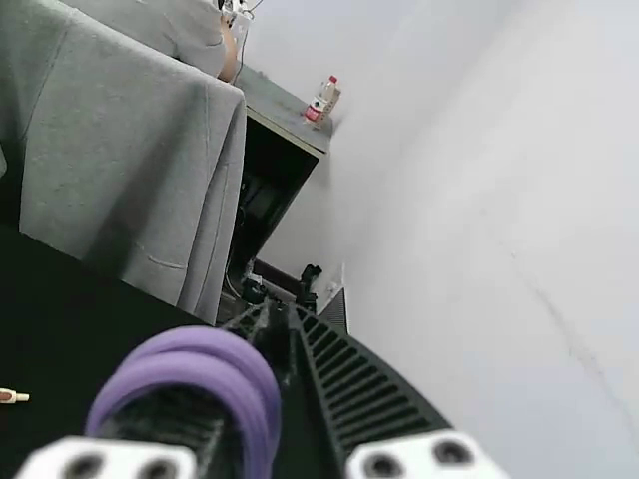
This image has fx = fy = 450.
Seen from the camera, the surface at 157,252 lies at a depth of 28 in.
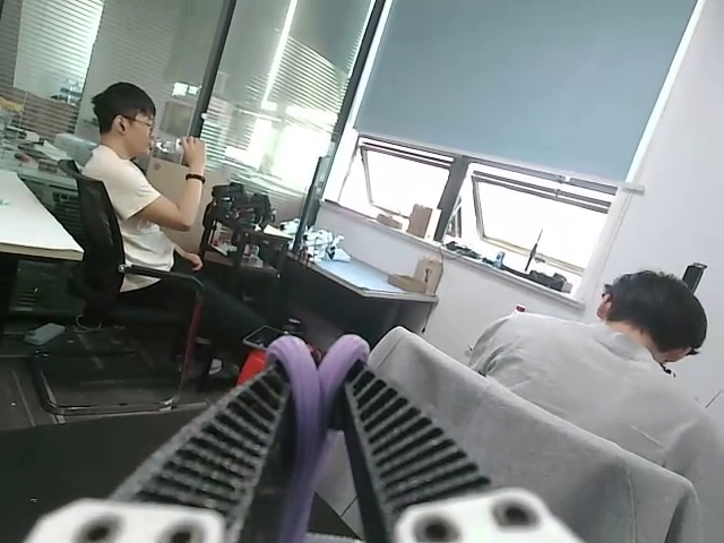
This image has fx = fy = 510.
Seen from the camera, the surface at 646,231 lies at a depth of 81 in.
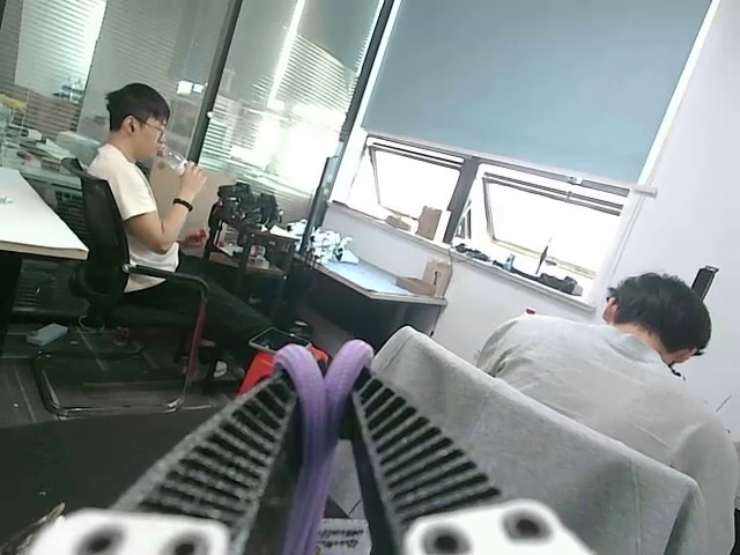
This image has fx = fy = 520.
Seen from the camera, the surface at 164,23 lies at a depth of 110 in.
